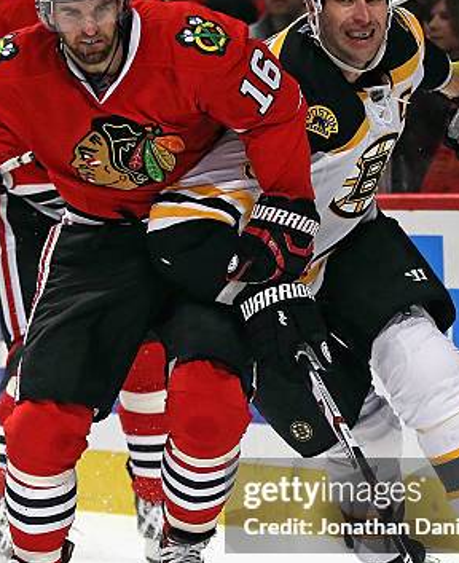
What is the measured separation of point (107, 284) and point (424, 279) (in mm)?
705

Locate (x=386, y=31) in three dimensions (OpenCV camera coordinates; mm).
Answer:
(295, -470, 8663)

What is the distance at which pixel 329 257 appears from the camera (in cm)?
891

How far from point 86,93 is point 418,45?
0.97m

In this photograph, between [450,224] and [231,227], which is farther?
[450,224]

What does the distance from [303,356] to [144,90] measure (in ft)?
2.01

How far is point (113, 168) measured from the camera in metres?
8.36

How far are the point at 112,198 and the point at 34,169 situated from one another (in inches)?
63.1

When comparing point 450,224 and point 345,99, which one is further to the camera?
point 450,224

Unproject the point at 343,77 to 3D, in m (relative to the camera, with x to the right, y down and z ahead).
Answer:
(0.21, -0.38, 8.69)

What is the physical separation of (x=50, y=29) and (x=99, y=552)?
303 cm

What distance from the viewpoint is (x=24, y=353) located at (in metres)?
8.30

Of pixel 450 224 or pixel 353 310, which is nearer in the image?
pixel 353 310

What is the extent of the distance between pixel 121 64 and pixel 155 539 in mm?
2497

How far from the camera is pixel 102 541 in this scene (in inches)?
449

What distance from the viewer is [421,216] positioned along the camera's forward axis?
36.2 ft

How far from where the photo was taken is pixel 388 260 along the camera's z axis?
8.81m

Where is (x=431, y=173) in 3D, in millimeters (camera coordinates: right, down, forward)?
(487, -262, 11122)

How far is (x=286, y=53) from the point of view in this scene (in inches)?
345

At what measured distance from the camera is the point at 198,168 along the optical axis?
8.55 metres

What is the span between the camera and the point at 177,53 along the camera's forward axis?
8.18m
